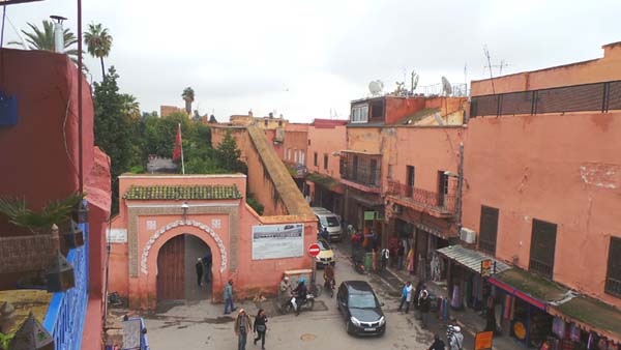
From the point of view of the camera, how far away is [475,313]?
1808 centimetres

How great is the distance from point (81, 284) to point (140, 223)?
41.5ft

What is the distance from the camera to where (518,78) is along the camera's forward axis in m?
16.1

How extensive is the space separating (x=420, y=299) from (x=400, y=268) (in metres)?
7.03

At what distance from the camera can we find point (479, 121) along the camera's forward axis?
56.2 ft

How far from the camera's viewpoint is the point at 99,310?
275 inches

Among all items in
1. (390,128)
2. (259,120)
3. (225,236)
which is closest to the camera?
(225,236)

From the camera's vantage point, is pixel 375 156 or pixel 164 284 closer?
pixel 164 284

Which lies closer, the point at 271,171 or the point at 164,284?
the point at 164,284

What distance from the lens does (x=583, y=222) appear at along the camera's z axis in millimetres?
12562

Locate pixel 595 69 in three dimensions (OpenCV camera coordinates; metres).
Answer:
(8.37, -3.08, 13.62)

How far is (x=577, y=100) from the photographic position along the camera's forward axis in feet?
43.2

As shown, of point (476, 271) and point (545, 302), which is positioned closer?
point (545, 302)

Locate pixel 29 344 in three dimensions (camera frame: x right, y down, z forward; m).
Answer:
(-1.57, 0.94, 2.59)

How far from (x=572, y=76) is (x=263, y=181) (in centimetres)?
1669

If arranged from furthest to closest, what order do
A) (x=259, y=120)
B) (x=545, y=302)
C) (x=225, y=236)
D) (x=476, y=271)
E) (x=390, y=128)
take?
(x=259, y=120)
(x=390, y=128)
(x=225, y=236)
(x=476, y=271)
(x=545, y=302)

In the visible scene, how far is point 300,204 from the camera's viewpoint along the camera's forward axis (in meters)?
20.9

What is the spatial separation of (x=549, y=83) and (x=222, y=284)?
13795mm

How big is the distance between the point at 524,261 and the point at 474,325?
3522mm

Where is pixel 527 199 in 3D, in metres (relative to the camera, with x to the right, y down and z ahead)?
(6.87, 0.77, 14.70)

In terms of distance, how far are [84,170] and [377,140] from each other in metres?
21.1

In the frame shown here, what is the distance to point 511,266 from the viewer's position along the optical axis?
15.4 meters

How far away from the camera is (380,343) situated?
1538cm
